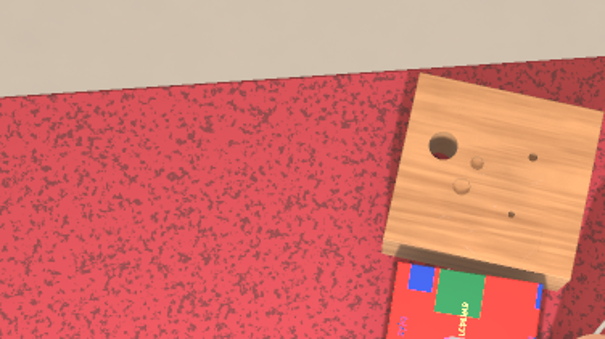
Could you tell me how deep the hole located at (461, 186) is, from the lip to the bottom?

0.3 cm

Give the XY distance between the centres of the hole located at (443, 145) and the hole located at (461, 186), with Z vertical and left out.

3.3 cm

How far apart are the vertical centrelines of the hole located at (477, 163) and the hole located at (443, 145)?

2.8 cm

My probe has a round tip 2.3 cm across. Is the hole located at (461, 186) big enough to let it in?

no

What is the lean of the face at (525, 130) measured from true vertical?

90°

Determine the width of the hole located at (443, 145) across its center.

2.2 cm

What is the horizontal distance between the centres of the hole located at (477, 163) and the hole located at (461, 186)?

2.1 cm

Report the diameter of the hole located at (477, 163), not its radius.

1.0 cm

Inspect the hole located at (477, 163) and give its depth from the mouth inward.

0.5 cm

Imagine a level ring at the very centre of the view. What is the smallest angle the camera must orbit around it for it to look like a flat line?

79°

